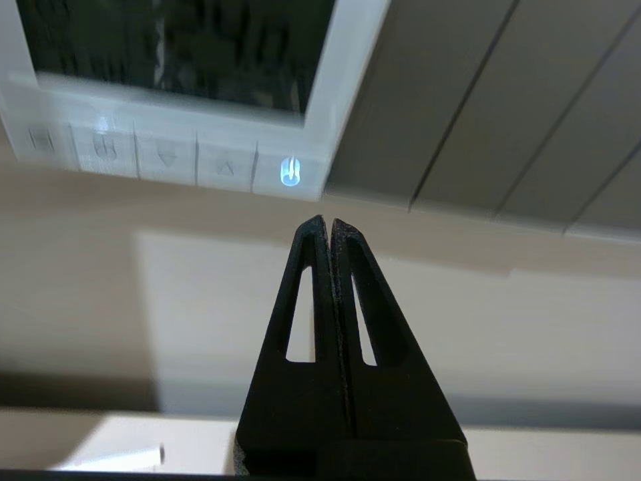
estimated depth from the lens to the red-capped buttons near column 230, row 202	Not in this picture.
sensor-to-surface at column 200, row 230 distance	6.6 inches.
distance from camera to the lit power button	5.0 inches.
